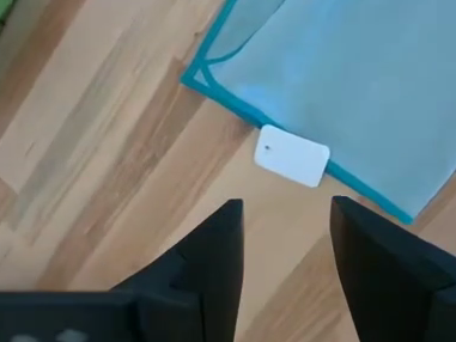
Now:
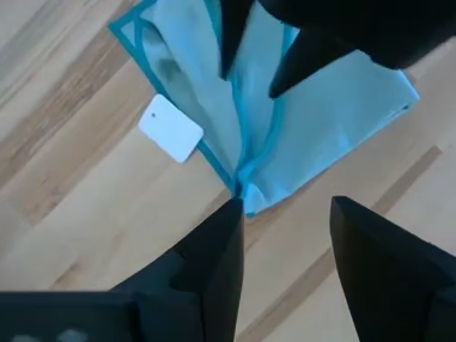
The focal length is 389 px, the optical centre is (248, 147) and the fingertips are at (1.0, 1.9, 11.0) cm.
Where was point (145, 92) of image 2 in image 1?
[217, 144]
